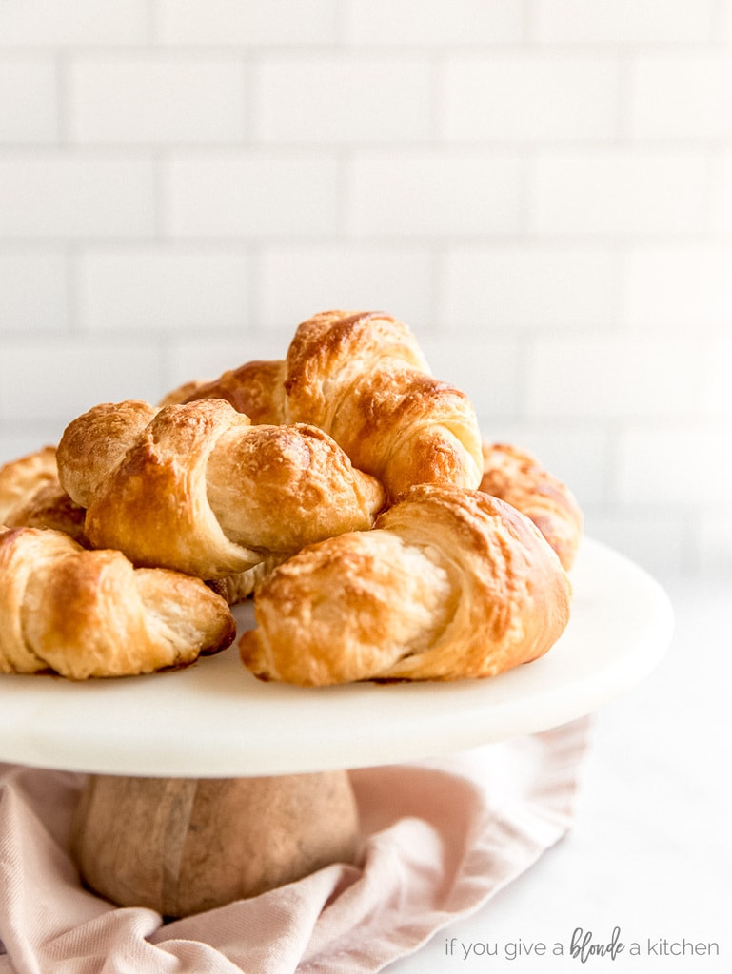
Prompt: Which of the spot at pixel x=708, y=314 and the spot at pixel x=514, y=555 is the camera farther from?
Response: The spot at pixel x=708, y=314 is the farther one.

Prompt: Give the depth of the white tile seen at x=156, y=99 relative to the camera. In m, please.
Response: 1.39 metres from the camera.

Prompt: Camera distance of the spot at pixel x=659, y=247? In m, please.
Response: It's about 1.47 metres away.

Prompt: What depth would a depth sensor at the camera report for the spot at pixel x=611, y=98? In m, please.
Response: About 1.43 metres from the camera.

